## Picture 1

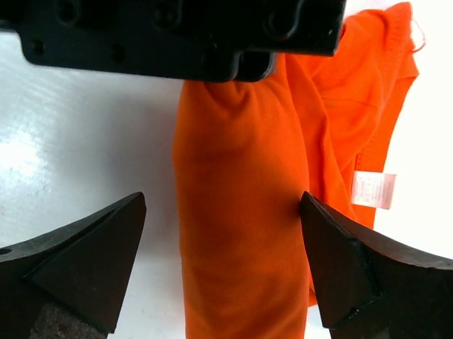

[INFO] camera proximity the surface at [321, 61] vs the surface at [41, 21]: the surface at [41, 21]
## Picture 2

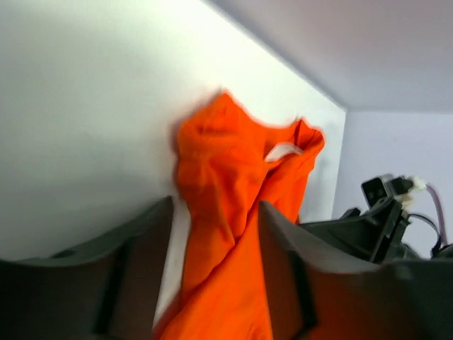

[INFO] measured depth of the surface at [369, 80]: 33.4 cm
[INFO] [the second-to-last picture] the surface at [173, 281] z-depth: 19.3 cm
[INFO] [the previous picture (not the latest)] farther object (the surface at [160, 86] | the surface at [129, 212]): the surface at [160, 86]
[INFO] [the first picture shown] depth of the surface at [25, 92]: 14.3 cm
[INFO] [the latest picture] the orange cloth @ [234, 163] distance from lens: 16.4 cm
